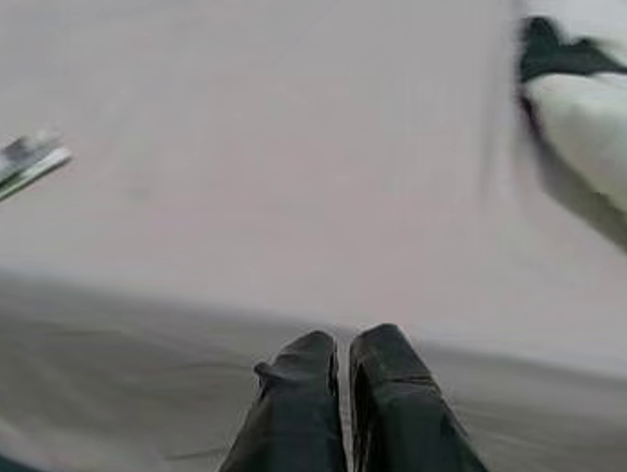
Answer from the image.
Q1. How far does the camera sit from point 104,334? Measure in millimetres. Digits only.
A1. 550

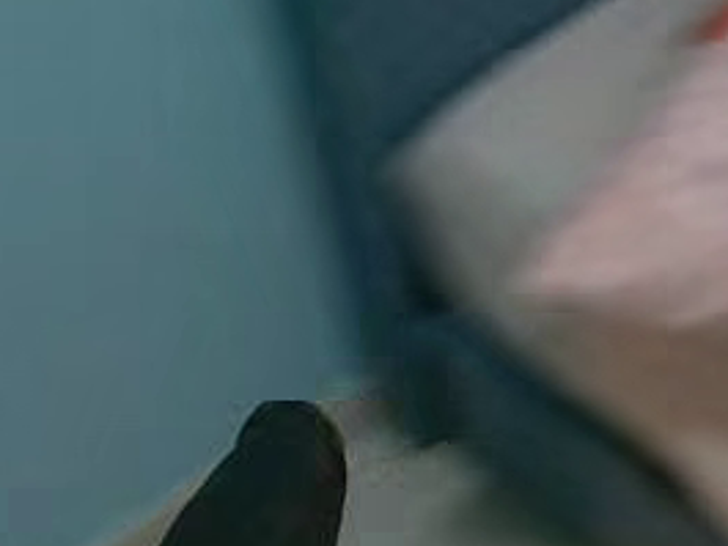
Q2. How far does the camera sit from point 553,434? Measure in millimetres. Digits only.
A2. 890

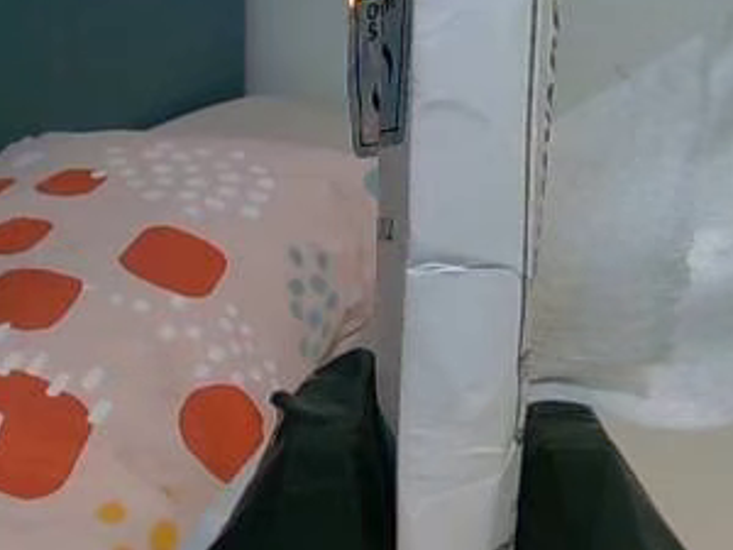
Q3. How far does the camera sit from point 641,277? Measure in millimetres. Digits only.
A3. 104

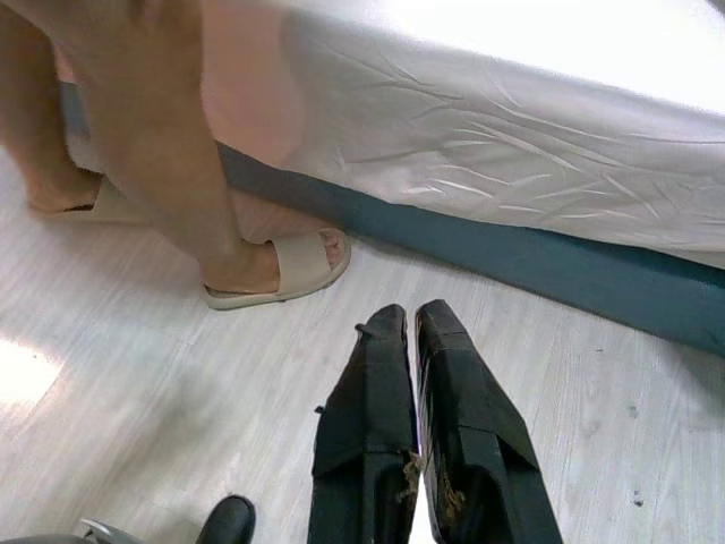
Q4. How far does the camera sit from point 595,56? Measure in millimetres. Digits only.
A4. 399

